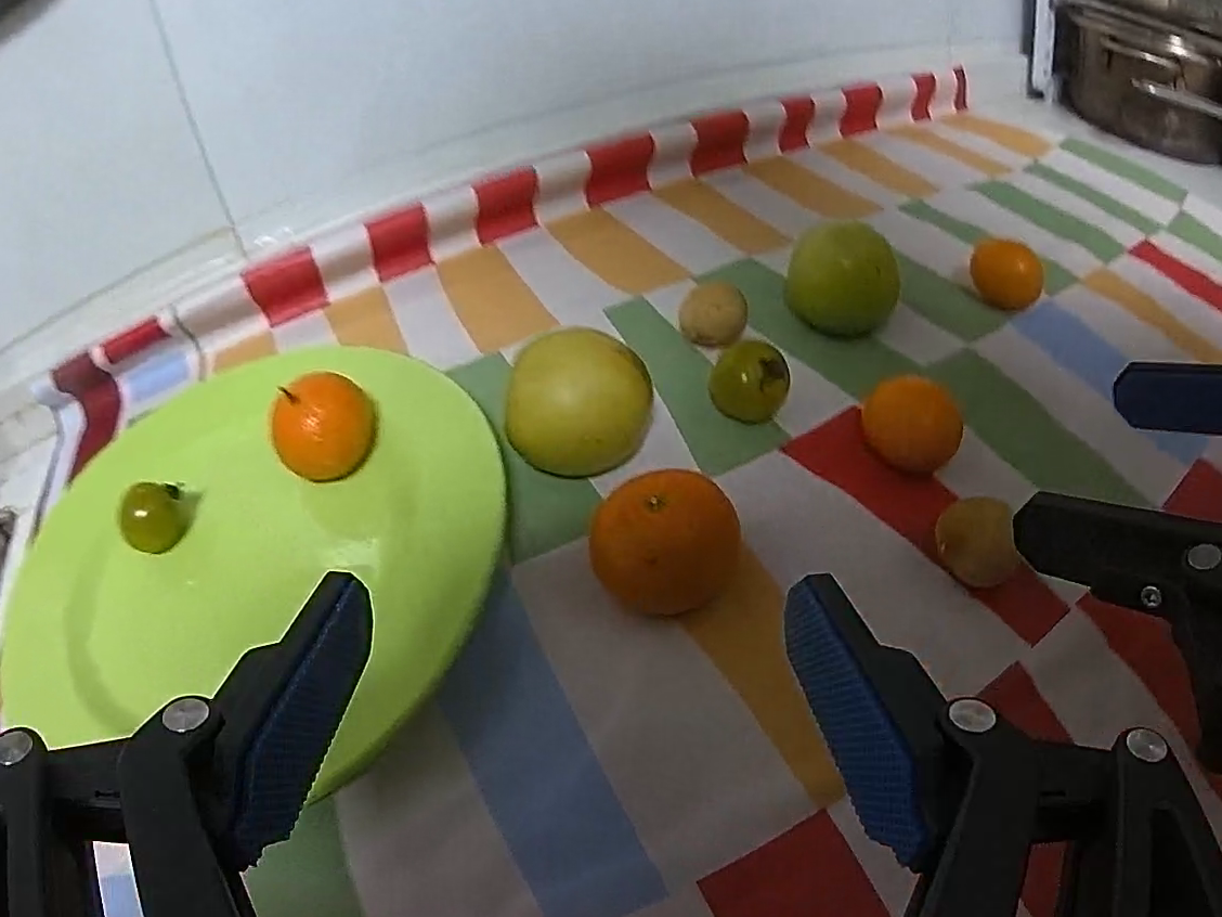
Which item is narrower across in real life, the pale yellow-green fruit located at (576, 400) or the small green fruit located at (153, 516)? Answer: small green fruit
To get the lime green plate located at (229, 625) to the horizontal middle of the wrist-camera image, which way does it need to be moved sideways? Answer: right
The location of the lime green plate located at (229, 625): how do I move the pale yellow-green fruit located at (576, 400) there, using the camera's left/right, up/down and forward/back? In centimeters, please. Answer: left by 12.0, down by 7.7 and back by 1.1
